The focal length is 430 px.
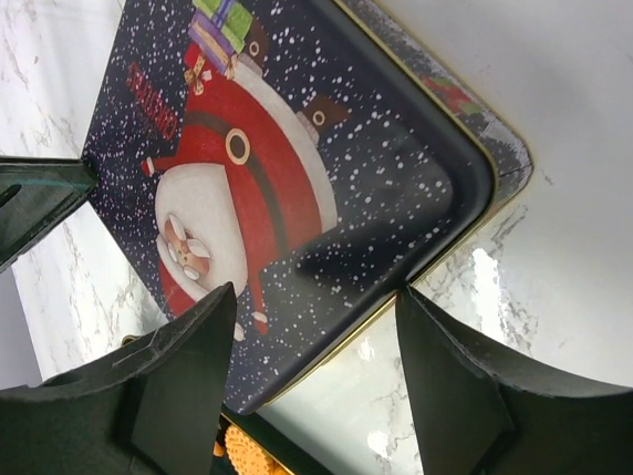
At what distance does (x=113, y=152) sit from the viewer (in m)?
0.219

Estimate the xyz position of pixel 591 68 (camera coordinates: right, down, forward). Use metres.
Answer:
(0.090, -0.056, 0.140)

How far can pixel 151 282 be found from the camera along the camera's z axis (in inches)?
8.89

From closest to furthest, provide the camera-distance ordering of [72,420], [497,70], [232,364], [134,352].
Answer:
[72,420] < [134,352] < [497,70] < [232,364]

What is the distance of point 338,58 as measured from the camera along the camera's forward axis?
5.16 inches

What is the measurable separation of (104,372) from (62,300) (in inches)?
20.96

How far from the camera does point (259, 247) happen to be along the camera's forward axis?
16.9cm

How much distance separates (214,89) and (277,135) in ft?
0.116

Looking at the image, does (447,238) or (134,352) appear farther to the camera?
(447,238)

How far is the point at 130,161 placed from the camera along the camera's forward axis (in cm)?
21.1

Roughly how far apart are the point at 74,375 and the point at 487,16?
16.9cm

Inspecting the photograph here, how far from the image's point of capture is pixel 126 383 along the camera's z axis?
70 mm

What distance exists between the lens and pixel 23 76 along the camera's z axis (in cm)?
45.4

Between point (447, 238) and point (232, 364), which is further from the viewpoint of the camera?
point (232, 364)

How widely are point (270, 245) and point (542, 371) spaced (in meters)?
0.107

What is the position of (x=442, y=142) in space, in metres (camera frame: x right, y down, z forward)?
(0.035, -0.026, 0.120)

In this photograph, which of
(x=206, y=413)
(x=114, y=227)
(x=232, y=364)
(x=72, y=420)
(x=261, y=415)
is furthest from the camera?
(x=261, y=415)

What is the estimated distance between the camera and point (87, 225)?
16.86 inches

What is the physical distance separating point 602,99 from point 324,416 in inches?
8.53

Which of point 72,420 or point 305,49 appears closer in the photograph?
point 72,420

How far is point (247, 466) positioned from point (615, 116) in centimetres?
29.9

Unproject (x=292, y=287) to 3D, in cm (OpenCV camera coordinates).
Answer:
(-0.9, 1.9, 16.3)

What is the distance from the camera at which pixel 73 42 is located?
14.35 inches
